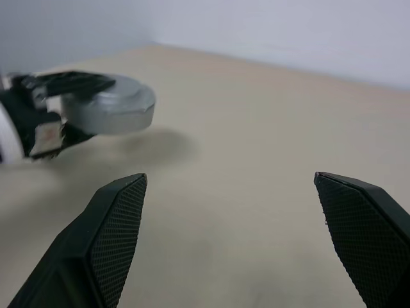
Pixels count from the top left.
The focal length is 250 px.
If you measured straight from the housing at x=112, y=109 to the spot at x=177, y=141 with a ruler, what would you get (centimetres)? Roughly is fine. 13 centimetres
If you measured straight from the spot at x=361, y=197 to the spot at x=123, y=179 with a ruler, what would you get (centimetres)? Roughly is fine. 8 centimetres
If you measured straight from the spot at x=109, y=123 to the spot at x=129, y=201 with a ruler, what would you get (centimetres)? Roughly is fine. 16 centimetres
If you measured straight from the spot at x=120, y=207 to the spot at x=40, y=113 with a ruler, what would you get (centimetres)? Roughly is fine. 16 centimetres
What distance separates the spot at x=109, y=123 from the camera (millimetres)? 221 millimetres
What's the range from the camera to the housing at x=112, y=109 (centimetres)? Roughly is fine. 22 centimetres
